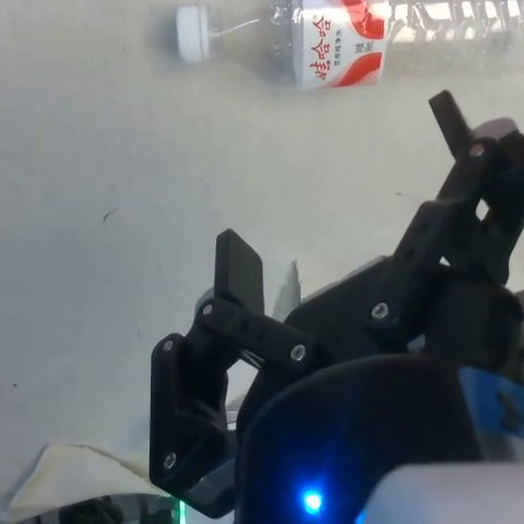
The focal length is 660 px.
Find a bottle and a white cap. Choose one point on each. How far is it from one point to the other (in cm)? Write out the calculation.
Bottle: pixel (311, 44), depth: about 38.4 cm
White cap: pixel (190, 48), depth: about 39.5 cm
Offset in the image plane: about 7.1 cm
Depth offset = 39.5 - 38.4 = 1.1 cm
Total distance = sqrt(offset in the image plane^2 + depth offset^2) = sqrt(7.1^2 + 1.1^2) = 7.2 cm
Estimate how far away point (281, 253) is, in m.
0.549
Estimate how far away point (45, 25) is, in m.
0.425
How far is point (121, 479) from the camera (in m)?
0.696
